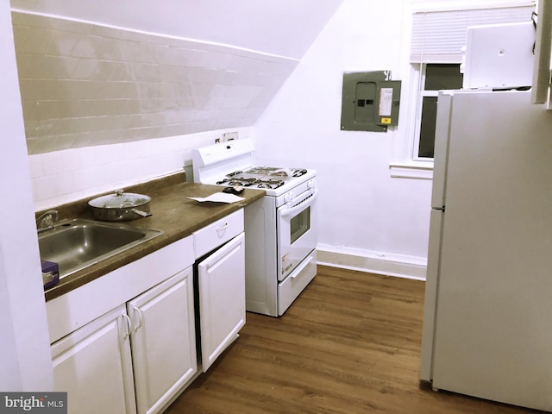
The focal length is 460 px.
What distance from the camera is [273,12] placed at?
2805mm

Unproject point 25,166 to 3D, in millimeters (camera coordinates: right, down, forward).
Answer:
(-638, -102, 1170)

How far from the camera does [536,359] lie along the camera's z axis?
87.4 inches

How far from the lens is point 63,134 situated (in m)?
2.18

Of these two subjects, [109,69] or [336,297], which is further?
[336,297]

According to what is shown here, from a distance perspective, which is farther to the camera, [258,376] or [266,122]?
[266,122]

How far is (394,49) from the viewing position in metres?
3.52

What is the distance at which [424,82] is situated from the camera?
3584 millimetres

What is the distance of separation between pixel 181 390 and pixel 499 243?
175 centimetres

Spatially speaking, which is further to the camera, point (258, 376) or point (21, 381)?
point (258, 376)

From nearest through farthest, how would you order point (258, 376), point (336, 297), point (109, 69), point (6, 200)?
1. point (6, 200)
2. point (109, 69)
3. point (258, 376)
4. point (336, 297)

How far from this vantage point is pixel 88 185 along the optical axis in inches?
95.3

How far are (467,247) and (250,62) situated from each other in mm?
1831

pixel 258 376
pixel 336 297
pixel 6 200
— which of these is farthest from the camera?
pixel 336 297

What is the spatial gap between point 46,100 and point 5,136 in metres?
0.91

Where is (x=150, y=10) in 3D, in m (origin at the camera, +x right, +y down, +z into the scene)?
(-0.53, -0.83, 1.94)

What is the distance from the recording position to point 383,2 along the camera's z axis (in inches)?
137

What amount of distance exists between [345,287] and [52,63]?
264cm

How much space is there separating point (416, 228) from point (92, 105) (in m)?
2.64

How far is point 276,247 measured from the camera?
120 inches

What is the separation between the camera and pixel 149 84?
7.87 feet

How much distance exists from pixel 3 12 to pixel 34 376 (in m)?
0.95

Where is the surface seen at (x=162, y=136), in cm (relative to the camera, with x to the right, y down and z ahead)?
(-73, -45, 295)
